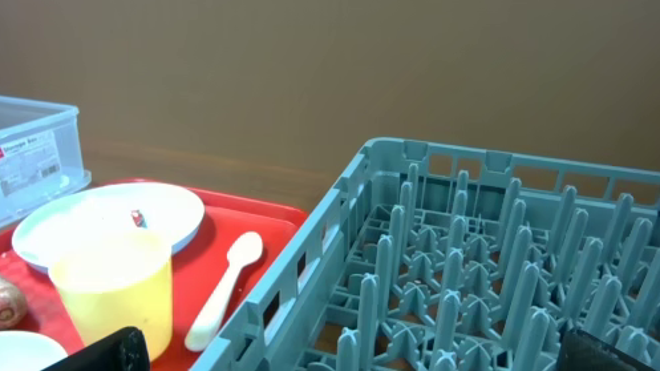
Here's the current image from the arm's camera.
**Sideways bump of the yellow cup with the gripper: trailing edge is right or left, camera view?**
right

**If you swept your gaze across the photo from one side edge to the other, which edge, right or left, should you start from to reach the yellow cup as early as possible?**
left

